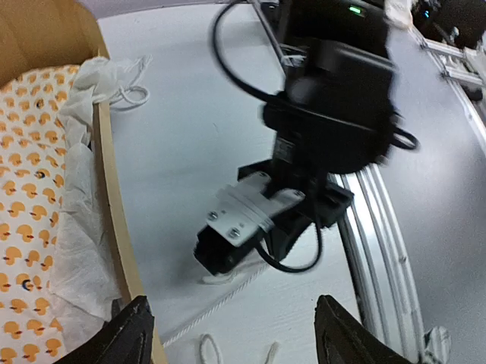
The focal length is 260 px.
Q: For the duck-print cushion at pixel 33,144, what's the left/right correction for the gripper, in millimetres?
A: left by 210 millimetres
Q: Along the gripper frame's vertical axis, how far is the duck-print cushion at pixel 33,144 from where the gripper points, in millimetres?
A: up by 29 millimetres
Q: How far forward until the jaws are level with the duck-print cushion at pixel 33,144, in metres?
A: 0.142 metres
